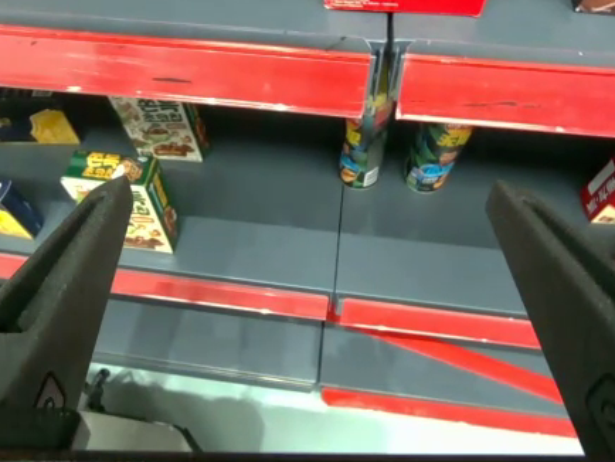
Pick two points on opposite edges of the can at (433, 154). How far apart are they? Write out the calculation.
Real span ≈ 6.2 cm
Edges: (414, 144), (454, 165)
Apparent span = sqrt((454 - 414)^2 + (165 - 144)^2) = 45 px
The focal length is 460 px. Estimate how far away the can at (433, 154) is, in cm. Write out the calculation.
Depth = focal length * real span / apparent span = 460 * 6.2 / 45 = 63.4 cm
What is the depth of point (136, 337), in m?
0.94
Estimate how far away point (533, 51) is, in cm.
27.4
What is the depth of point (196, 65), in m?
0.29
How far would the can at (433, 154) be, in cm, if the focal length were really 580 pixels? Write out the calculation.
Depth = focal length * real span / apparent span = 580 * 6.2 / 45 = 79.9 cm
